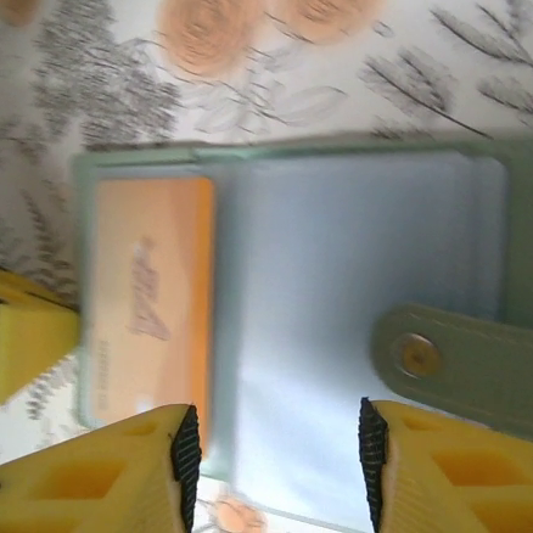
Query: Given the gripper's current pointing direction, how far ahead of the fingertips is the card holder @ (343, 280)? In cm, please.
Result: around 4.4 cm
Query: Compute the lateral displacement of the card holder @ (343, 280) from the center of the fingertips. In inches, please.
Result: right: 0.7 in
